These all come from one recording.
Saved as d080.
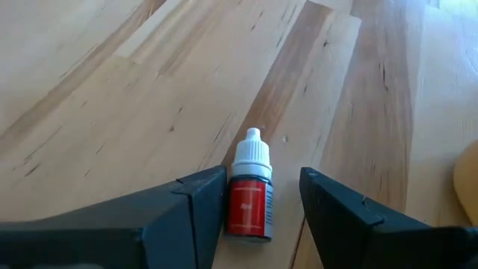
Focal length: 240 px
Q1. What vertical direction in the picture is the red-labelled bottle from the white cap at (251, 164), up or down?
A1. down

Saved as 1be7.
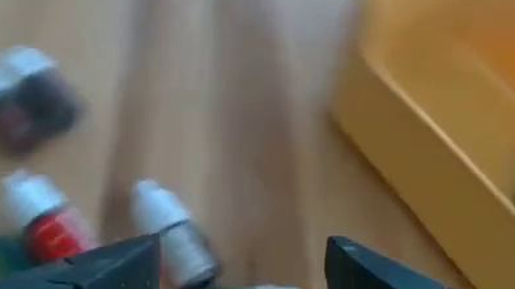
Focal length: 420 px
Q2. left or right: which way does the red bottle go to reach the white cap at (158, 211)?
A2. right

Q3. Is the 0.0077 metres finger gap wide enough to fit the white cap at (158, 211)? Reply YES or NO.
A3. NO.

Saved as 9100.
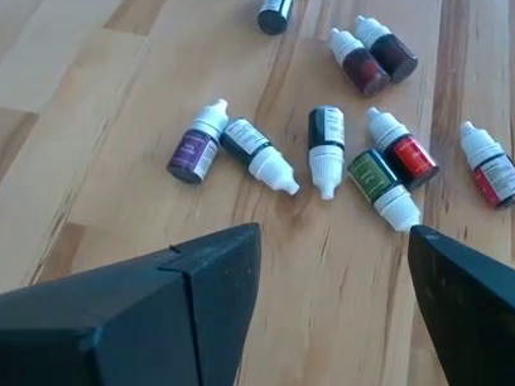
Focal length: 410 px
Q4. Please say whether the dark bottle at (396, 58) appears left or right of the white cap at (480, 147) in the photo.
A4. left

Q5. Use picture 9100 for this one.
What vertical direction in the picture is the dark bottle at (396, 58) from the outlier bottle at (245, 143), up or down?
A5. up

